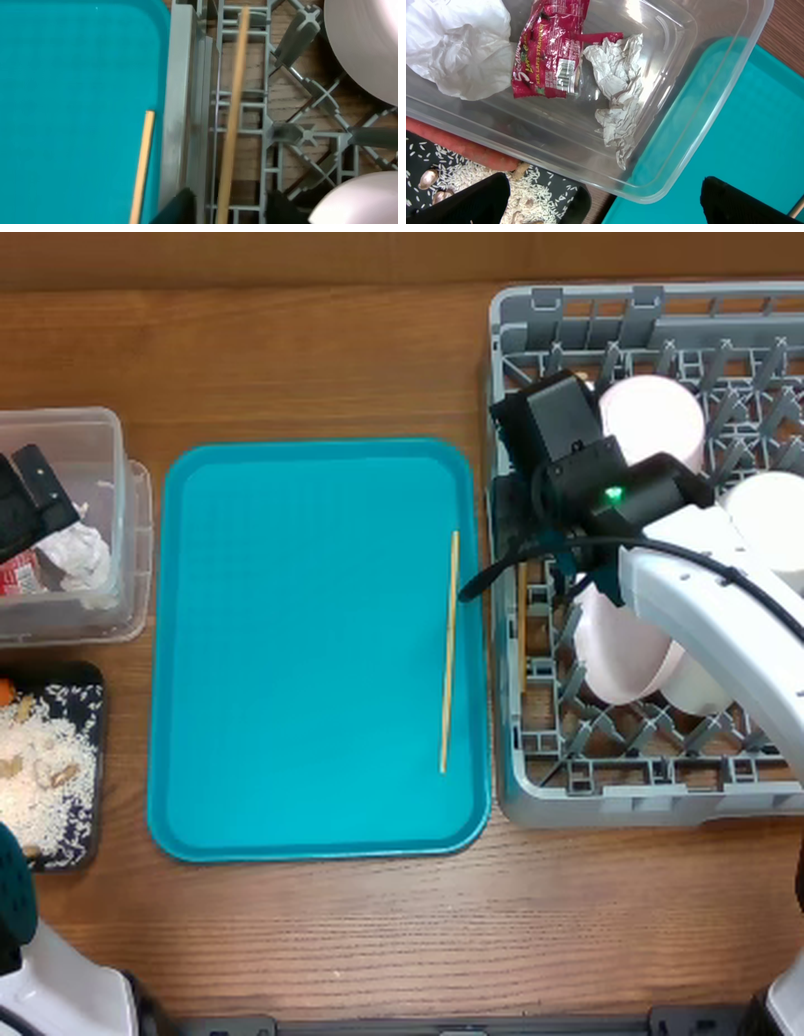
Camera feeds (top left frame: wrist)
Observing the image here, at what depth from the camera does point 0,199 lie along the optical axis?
23.6 centimetres

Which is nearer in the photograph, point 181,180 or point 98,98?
point 181,180

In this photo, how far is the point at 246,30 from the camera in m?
0.203

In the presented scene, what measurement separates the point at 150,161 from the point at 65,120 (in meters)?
0.076

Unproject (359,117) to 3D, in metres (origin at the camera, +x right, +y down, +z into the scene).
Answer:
(0.117, 0.004, 0.197)

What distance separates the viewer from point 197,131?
5.95 inches

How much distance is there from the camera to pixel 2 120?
0.241 metres

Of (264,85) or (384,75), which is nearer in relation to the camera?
(384,75)

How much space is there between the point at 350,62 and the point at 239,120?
0.083 m

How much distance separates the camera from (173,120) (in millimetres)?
120

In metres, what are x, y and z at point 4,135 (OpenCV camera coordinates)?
(-0.151, 0.018, 0.240)

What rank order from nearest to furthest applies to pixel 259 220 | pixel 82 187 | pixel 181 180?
pixel 181 180
pixel 259 220
pixel 82 187

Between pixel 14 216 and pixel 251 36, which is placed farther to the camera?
pixel 14 216

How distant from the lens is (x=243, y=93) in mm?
199

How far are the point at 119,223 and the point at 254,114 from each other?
12.8 centimetres

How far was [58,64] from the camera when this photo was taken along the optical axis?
0.780 feet

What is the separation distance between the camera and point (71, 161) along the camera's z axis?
23.0cm

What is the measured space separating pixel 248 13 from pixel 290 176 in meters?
0.123

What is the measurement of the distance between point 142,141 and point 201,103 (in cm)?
7.8

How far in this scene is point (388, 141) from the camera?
0.147 metres

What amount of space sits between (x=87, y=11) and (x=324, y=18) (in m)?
0.183

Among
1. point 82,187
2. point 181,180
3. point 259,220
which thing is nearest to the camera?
point 181,180

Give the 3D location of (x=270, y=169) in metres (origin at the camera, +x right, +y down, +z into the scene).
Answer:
(0.049, 0.040, 0.193)
